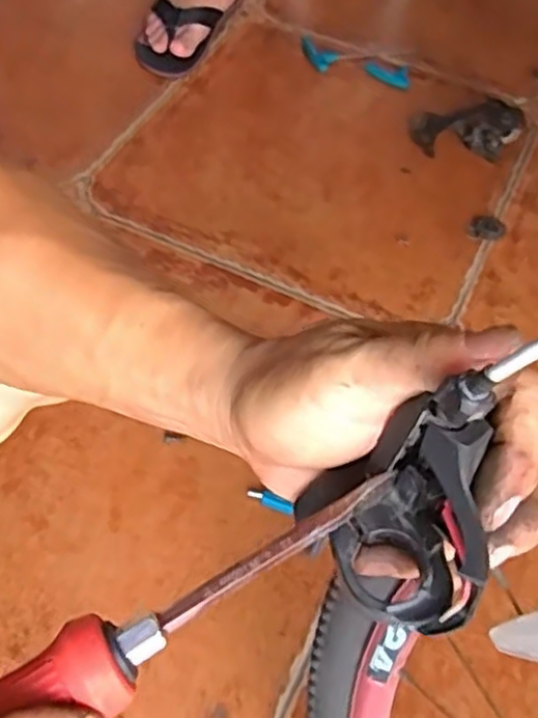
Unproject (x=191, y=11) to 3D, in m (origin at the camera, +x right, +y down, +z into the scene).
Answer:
(-0.111, -0.496, 1.053)

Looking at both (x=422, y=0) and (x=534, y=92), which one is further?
(x=422, y=0)

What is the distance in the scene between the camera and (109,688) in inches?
7.99

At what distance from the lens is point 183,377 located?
282 mm

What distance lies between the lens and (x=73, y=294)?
0.307m

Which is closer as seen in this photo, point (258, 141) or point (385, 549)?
point (385, 549)

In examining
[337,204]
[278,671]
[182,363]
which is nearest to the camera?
[182,363]

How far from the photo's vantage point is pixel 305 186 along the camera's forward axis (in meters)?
0.942

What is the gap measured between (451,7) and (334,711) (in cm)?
115.6

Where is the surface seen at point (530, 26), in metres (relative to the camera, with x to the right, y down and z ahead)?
(0.426, -0.542, 1.198)

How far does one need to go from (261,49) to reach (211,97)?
0.133 meters

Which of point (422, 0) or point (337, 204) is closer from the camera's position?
point (337, 204)

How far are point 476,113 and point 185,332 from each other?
0.834 metres

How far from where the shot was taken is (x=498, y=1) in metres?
1.238

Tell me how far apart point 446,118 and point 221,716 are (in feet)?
2.565

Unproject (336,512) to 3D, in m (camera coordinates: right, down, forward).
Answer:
(0.021, 0.048, 0.232)

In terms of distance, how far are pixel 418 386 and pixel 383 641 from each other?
0.818 ft

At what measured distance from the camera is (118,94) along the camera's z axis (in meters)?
1.151

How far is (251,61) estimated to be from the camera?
108.5cm

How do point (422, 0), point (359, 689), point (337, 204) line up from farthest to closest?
point (422, 0), point (337, 204), point (359, 689)

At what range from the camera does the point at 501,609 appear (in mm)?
647

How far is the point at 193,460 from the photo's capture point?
0.720m

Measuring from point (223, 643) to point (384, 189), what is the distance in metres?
0.591
